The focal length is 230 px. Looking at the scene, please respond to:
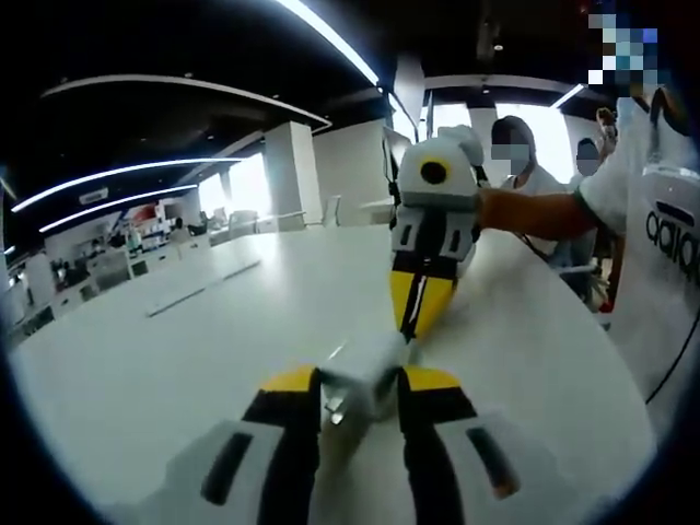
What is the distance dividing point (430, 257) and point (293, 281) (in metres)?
0.228

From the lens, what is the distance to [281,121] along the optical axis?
395.4 cm

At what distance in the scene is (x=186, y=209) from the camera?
5.539 m

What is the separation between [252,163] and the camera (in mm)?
5269

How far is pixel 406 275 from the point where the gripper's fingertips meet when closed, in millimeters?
87

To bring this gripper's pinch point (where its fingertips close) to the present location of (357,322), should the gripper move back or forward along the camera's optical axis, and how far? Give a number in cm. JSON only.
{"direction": "forward", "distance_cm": 9.4}

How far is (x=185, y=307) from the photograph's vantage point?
298 mm

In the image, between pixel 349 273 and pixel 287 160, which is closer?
pixel 349 273

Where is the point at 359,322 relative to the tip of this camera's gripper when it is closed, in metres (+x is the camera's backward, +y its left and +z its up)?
(-0.093, -0.007, -0.008)

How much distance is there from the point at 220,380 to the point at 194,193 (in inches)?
297.69

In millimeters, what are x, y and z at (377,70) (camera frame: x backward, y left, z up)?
(-2363, -320, 2629)

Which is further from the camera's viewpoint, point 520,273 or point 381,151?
point 381,151

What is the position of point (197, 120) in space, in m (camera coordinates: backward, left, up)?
(-2.731, 2.715, 2.427)

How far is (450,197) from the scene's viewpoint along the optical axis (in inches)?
7.67

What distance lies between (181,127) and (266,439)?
4.671m

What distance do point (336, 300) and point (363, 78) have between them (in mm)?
4059

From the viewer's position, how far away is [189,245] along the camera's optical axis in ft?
6.557

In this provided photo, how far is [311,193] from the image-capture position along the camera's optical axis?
440.8 cm

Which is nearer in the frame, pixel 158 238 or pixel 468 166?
pixel 468 166

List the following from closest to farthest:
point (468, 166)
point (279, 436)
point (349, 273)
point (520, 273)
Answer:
point (279, 436), point (468, 166), point (520, 273), point (349, 273)

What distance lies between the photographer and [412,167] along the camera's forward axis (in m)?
0.192

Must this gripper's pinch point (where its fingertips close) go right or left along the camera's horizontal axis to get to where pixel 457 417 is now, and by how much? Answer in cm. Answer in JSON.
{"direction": "right", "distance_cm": 3.9}

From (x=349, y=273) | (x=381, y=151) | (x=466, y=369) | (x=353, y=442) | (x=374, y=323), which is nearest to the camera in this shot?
(x=353, y=442)

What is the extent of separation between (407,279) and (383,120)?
537.4 cm

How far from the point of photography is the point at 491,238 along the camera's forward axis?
0.444m

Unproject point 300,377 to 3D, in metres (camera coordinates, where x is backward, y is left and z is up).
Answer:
(-0.095, 0.025, -0.054)

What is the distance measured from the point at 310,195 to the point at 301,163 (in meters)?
0.666
